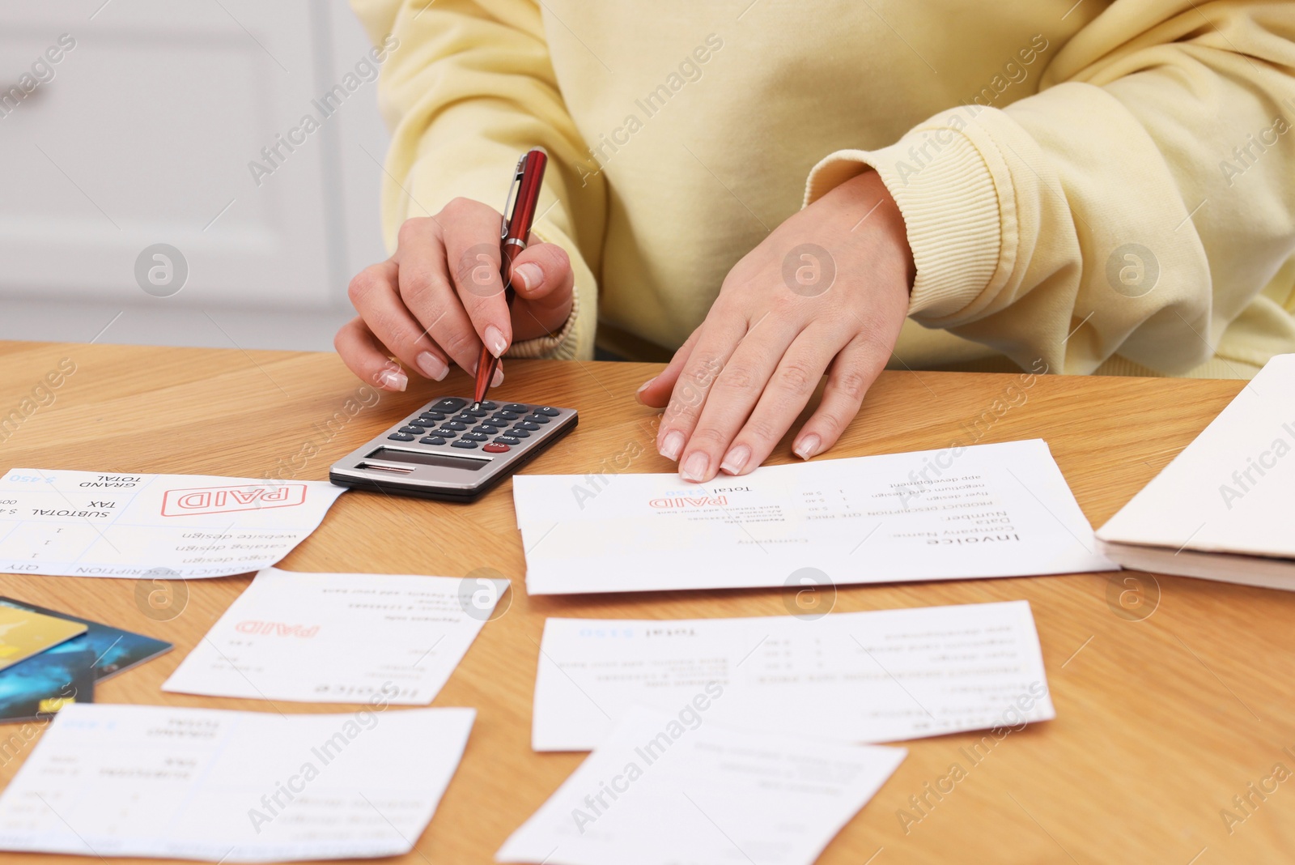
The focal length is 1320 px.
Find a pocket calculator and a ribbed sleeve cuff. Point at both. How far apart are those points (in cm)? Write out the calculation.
Pocket calculator: at (452, 448), depth ≈ 58.4 cm
Ribbed sleeve cuff: at (932, 213), depth ≈ 63.0 cm
Offset in the image plane ≈ 25.0 cm
Depth offset = 63.0 − 58.4 = 4.6 cm
Total distance = √(offset in the image plane² + depth offset²) = √(25.0² + 4.6²) = 25.4 cm
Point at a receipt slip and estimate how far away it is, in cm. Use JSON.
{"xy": [808, 522], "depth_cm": 51.3}
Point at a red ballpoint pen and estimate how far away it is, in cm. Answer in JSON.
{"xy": [515, 241], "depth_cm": 65.9}
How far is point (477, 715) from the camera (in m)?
0.423
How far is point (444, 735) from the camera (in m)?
0.413
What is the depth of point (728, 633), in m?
0.450
